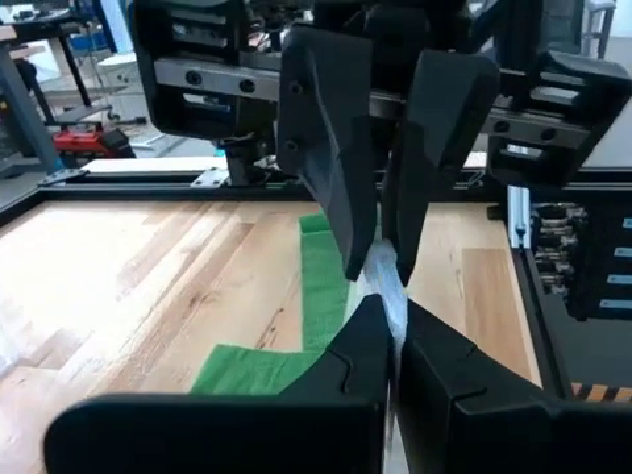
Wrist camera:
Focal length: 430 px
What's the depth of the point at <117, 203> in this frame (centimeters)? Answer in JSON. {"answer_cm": 70.4}
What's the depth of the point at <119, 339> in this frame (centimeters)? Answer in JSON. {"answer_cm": 42.0}
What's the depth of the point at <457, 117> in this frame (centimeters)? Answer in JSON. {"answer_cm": 14.2}
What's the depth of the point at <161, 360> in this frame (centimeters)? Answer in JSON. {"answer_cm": 38.7}
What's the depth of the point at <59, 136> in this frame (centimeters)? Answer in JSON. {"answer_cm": 274.3}
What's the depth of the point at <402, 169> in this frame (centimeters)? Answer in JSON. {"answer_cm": 13.6}
